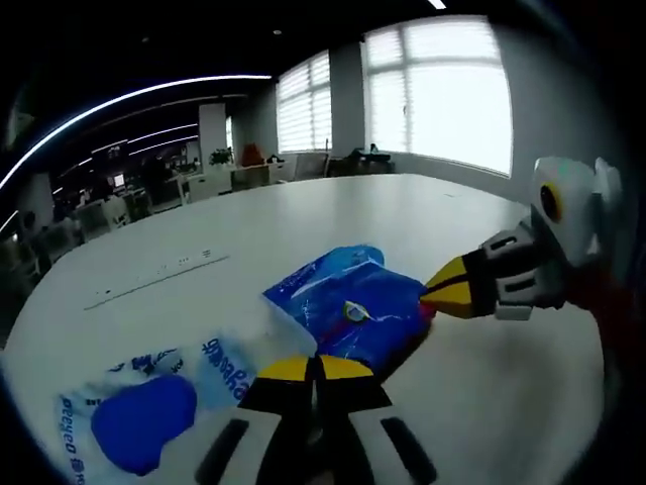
When you look at this picture and think about how far things are from the camera, which would you say is nearer, the white table at (404,218) or the point at (274,280)?
point at (274,280)
Note to self: check how much farther the point at (183,132) is from the camera than the point at (461,181). Answer in m. Number only.
2.60
Is it the point at (417,119) or the blue plastic packet at (353,309) that's closer to the camera?
blue plastic packet at (353,309)
